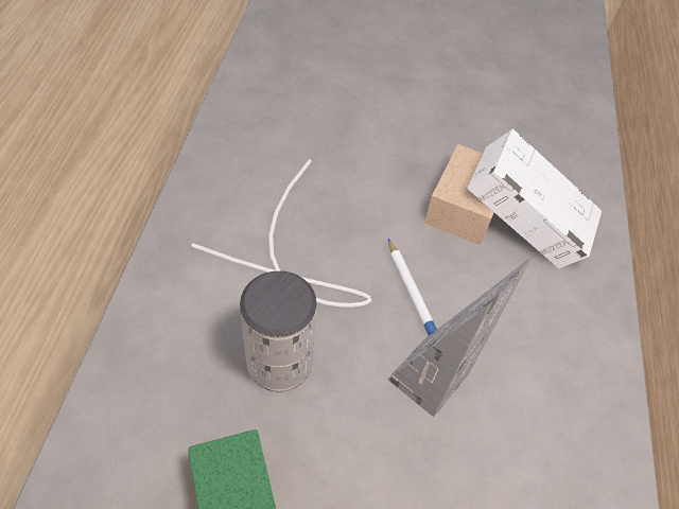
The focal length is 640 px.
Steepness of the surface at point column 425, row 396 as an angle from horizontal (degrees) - 90 degrees
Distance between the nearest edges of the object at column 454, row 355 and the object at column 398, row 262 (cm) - 0.6 centimetres
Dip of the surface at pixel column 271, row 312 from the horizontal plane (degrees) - 0 degrees
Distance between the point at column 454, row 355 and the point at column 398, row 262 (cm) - 20.7 centimetres
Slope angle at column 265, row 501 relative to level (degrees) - 0 degrees
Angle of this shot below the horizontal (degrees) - 54 degrees
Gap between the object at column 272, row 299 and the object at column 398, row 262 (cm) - 12.4 centimetres
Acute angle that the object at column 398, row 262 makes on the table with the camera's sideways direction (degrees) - 71 degrees
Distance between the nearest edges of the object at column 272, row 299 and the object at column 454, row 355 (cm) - 7.7 centimetres
